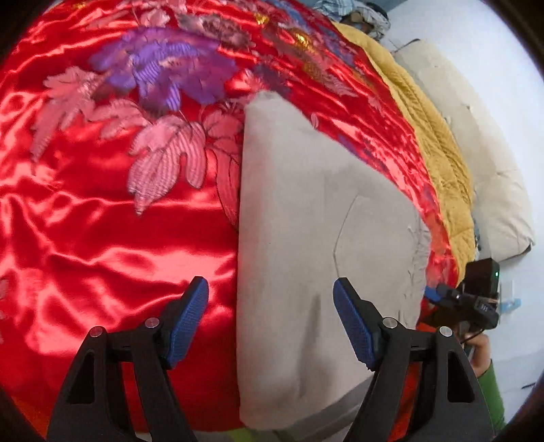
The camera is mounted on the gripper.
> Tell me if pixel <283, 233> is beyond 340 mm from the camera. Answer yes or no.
no
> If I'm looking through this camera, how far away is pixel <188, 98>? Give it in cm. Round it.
15 cm
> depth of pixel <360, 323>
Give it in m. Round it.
0.08 m
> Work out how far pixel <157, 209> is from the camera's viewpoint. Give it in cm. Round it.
12 cm
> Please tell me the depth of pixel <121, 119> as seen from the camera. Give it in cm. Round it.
11 cm
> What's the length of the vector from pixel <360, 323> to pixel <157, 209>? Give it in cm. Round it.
13 cm
